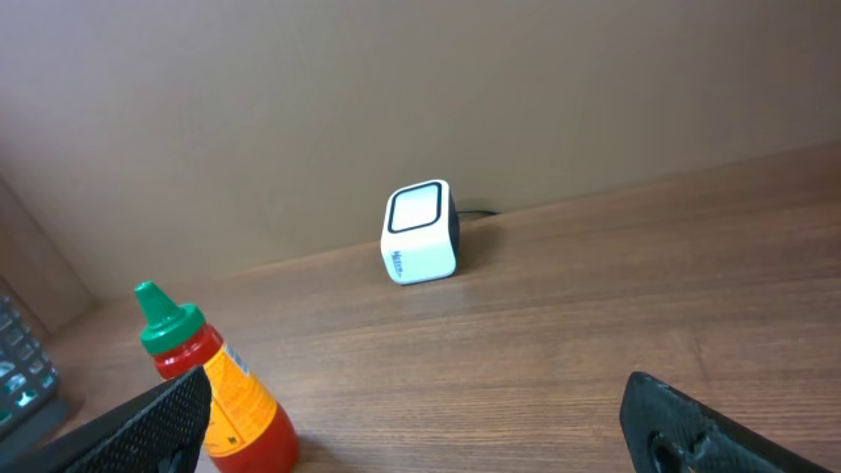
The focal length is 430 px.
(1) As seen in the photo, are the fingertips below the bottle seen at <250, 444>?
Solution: no
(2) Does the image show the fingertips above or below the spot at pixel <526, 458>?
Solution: above
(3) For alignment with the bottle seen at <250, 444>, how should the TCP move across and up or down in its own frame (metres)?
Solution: 0.122 m left, then 0.196 m down
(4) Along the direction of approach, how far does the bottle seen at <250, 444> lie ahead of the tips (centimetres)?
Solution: 14.5 cm
